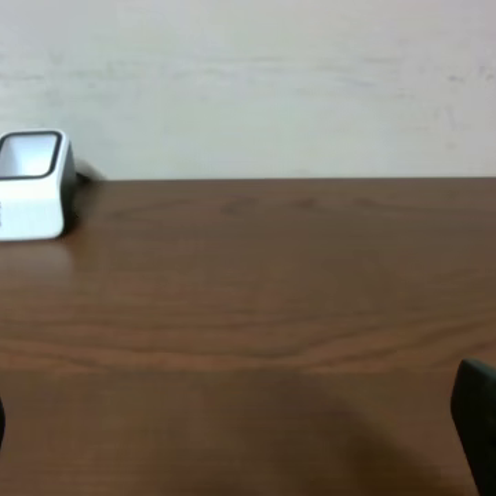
The approach-axis offset between the TCP and the white barcode scanner seen at (25, 185) is 36.8 centimeters.
The horizontal offset in the image from the tool tip to the white barcode scanner seen at (25, 185) is 19.8 centimeters to the left.
